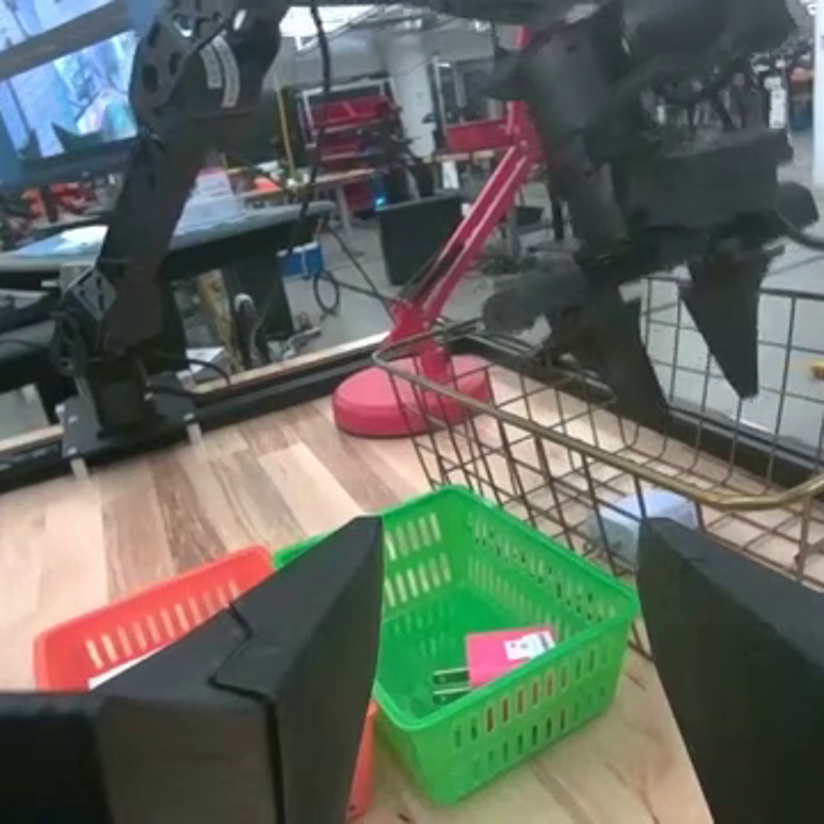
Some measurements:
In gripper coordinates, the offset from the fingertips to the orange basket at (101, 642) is 169 millimetres left, 163 millimetres down and 190 millimetres forward.
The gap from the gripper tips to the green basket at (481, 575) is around 303 millimetres.
